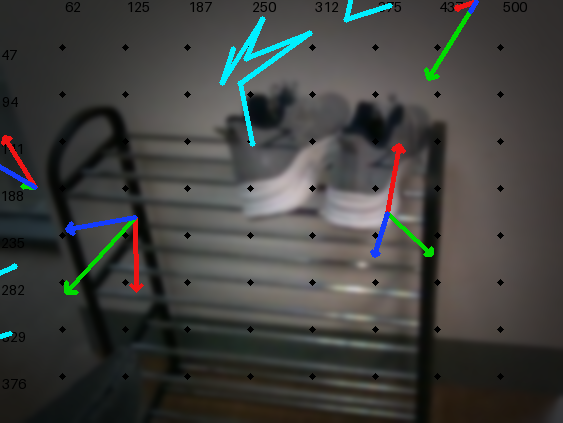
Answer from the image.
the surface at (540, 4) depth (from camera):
0.68 m
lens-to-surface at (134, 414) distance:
0.10 m
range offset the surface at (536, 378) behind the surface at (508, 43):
0.24 m
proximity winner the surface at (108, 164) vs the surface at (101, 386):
the surface at (101, 386)
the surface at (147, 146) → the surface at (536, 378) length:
0.66 m
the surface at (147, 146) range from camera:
0.87 m
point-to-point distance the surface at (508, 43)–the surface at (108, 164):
0.53 m
